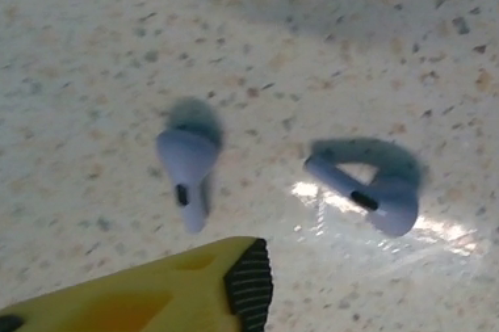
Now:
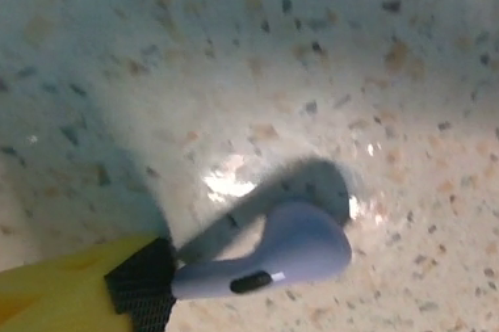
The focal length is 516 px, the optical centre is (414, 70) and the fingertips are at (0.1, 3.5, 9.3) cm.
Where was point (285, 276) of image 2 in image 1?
[384, 215]
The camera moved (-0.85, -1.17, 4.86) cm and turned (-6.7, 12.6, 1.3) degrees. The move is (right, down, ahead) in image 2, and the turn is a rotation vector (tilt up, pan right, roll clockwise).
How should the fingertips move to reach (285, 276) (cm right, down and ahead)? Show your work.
Match in image 1: (384, 215)
Lens distortion: small
Without the rotation = (384, 215) rotated by (6.7, -12.6, -1.3) degrees = (272, 157)
Parallax in y = 157 − 276 = -119 px
Pixels from centre = 157 − 70 = 87 px
Depth = (focal length × move down − pixels from centre × move ahead) / parallax = (516 × (-1.17) − 87 × 4.86) / (-119) = (-603.72 − 422.82) / (-119) = -1026.54 / (-119) = 8.6 cm
Right of the camera = (x − centre x) × depth / focal length = (285 − 414) × 8.6 / 516 = -2.1 cm
Down from the camera = (y − centre y) × depth / focal length = (276 − 70) × 8.6 / 516 = 3.4 cm
From the fingertips = (right, down, depth) − fingertips = (-2.1, 3.4, 8.6) − (0.1, 3.5, 9.3) = (-2.2, -0.1, -0.7) cm
Would the fingertips close on that exact spot? maybe
